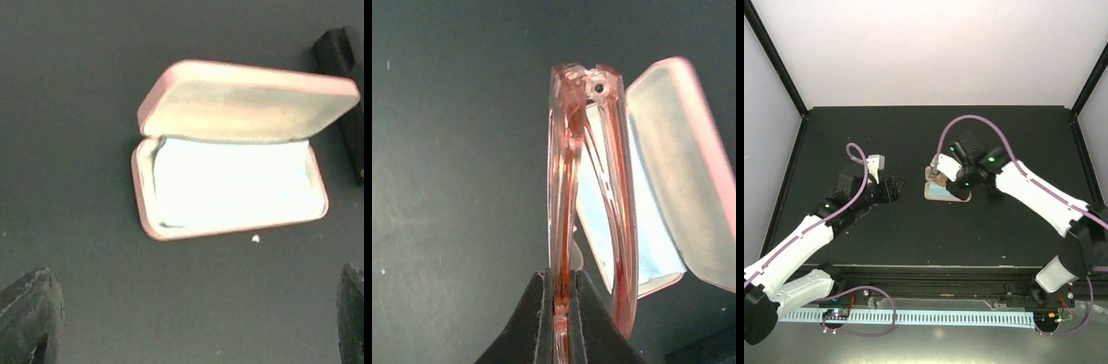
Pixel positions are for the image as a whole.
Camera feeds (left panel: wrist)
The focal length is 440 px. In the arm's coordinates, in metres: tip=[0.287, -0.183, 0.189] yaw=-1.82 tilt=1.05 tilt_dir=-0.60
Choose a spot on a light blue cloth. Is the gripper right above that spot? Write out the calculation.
Light blue cloth: at (227, 182)
Spot straight below the gripper: (29, 341)
Gap right in the image ≈ 0.123 m
Gap up in the image ≈ 0.117 m
Image right, in the arm's axes = (cos(yaw), sin(yaw)) = (cos(-1.82), sin(-1.82)) = (-0.247, -0.969)
Image up, in the arm's axes = (-sin(yaw), cos(yaw)) = (0.969, -0.247)
Move = gap right · image right + gap up · image up = 0.123 · (-0.247, -0.969) + 0.117 · (0.969, -0.247) = (0.083, -0.148) m
Target = tip + move = (0.287, -0.183) + (0.083, -0.148) = (0.370, -0.331) m
Length of the move = √(0.083² + (-0.148)²) = 0.170 m
Lined up (within 0.02 m)? 0.170 ≥ 0.02, so no
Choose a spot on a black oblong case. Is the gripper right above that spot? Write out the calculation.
Black oblong case: at (335, 56)
Spot straight below the gripper: (29, 341)
Gap right in the image ≈ 0.238 m
Gap up in the image ≈ 0.270 m
Image right, in the arm's axes = (cos(yaw), sin(yaw)) = (cos(-1.82), sin(-1.82)) = (-0.247, -0.969)
Image up, in the arm's axes = (-sin(yaw), cos(yaw)) = (0.969, -0.247)
Move = gap right · image right + gap up · image up = 0.238 · (-0.247, -0.969) + 0.270 · (0.969, -0.247) = (0.203, -0.297) m
Target = tip + move = (0.287, -0.183) + (0.203, -0.297) = (0.490, -0.480) m
Length of the move = √(0.203² + (-0.297)²) = 0.360 m
Lined up (within 0.02 m)? 0.360 ≥ 0.02, so no
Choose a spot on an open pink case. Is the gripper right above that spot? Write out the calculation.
Open pink case: at (249, 101)
Spot straight below the gripper: (29, 341)
Gap right in the image ≈ 0.108 m
Gap up in the image ≈ 0.155 m
Image right, in the arm's axes = (cos(yaw), sin(yaw)) = (cos(-1.82), sin(-1.82)) = (-0.247, -0.969)
Image up, in the arm's axes = (-sin(yaw), cos(yaw)) = (0.969, -0.247)
Move = gap right · image right + gap up · image up = 0.108 · (-0.247, -0.969) + 0.155 · (0.969, -0.247) = (0.124, -0.143) m
Target = tip + move = (0.287, -0.183) + (0.124, -0.143) = (0.411, -0.326) m
Length of the move = √(0.124² + (-0.143)²) = 0.189 m
Lined up (within 0.02 m)? 0.189 ≥ 0.02, so no
